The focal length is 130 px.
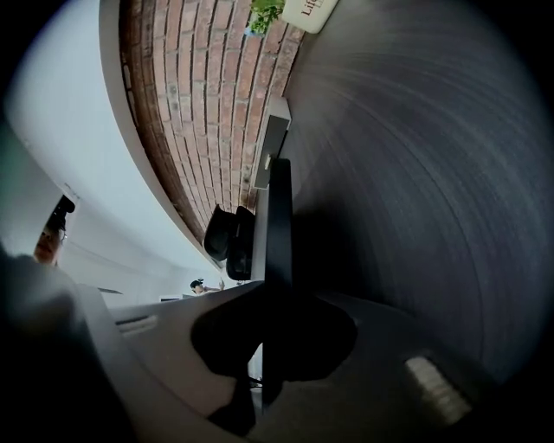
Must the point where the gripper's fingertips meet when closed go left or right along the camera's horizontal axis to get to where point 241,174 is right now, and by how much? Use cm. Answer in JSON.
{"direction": "left", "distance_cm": 19.2}

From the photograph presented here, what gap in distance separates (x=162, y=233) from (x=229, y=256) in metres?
1.053

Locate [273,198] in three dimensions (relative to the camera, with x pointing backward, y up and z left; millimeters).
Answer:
(-94, 13, 2)

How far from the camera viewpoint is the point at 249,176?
2.353 feet

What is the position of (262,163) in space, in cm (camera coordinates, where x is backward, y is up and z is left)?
(-33.3, 13.8, 3.9)

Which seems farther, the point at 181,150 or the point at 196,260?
the point at 196,260

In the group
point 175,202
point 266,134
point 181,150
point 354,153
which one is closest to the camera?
point 354,153

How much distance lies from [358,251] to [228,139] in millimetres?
641

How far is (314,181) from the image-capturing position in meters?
0.123

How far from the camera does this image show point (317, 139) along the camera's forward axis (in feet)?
0.411

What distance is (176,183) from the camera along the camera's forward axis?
0.730 metres

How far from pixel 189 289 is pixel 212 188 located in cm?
398.1

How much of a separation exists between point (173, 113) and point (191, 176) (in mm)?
382

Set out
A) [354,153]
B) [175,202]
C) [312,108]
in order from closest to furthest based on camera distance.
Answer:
[354,153]
[312,108]
[175,202]

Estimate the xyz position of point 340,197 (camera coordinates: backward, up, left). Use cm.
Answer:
(-8.4, 1.2, -4.3)

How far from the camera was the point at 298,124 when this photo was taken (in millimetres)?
193

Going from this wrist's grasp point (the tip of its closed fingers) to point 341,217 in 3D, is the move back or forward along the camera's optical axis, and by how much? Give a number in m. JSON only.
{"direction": "back", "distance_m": 0.026}

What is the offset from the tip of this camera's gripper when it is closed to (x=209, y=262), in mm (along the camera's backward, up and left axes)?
(-2163, -847, 1287)

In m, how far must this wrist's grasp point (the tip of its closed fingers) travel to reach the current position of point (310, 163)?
0.122

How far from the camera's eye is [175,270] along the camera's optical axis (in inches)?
128.34

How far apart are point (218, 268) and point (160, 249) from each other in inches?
72.22

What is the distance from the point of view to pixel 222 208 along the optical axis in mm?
979

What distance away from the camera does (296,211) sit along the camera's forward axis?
0.157m

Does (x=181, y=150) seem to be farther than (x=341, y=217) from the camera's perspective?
Yes

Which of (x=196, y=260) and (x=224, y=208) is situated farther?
(x=196, y=260)

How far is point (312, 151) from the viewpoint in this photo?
0.438ft

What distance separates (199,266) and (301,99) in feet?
11.618
